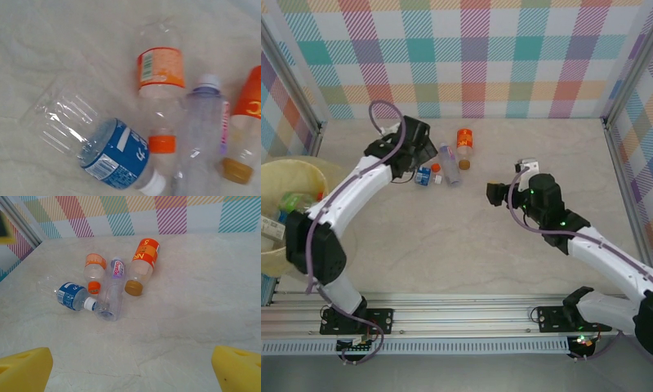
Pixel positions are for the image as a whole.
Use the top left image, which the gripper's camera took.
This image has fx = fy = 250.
1. To pick up the blue-label bottle near (x=116, y=154), how wide is it across? Reply in plain English.
The breadth of the blue-label bottle near (x=116, y=154) is about 6 cm.
2. What's the real length of the blue-label bottle near (x=116, y=154), longest dimension? Reply in plain English.
The estimated length of the blue-label bottle near (x=116, y=154) is 17 cm.
3. Which is closer to where the photo was taken from, the blue-label bottle near (x=116, y=154) or the orange-cap bottle near (x=159, y=78)? Reply in plain English.
Between the blue-label bottle near (x=116, y=154) and the orange-cap bottle near (x=159, y=78), the lens is nearest to the blue-label bottle.
